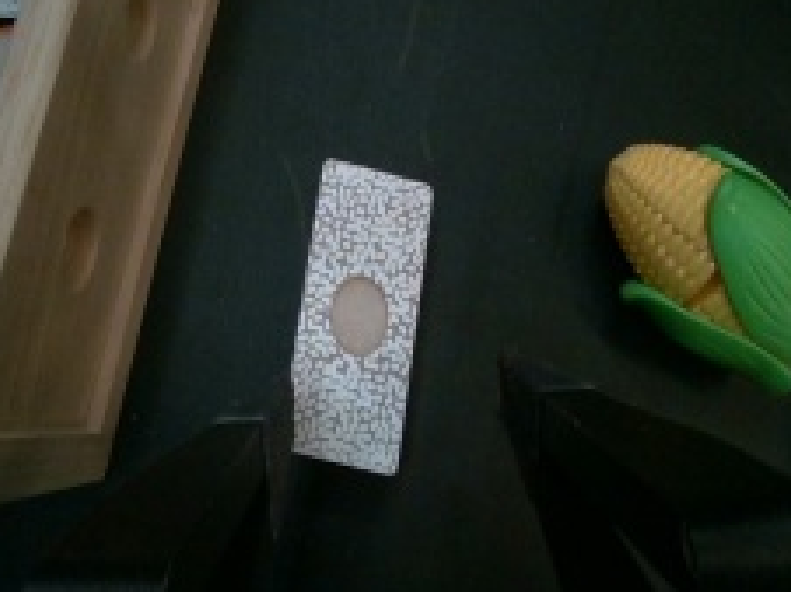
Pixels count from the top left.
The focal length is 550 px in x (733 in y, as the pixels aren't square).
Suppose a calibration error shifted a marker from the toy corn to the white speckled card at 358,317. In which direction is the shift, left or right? Left
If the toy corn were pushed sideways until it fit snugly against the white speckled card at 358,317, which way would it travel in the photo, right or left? Left
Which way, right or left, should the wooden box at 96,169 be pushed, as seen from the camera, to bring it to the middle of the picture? Right
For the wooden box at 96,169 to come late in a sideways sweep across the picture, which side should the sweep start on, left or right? Right
